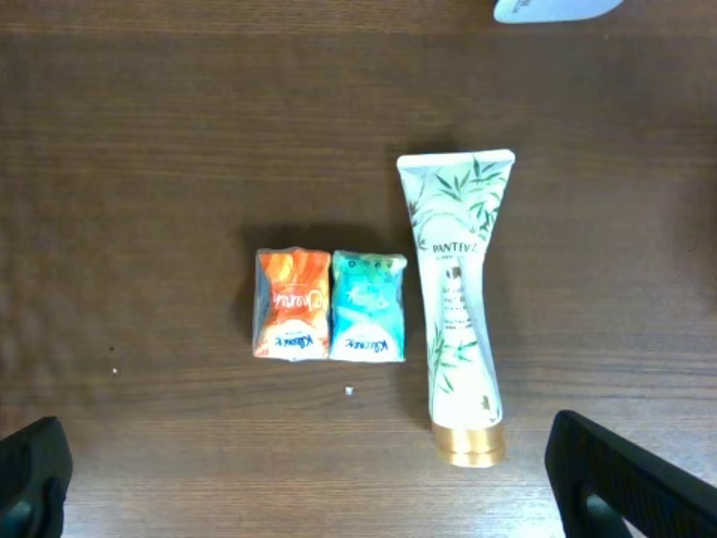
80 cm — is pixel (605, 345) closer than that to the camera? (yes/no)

yes

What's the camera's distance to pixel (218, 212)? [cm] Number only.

34.4

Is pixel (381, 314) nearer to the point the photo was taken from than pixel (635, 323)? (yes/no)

yes

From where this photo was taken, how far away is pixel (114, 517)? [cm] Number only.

34.4

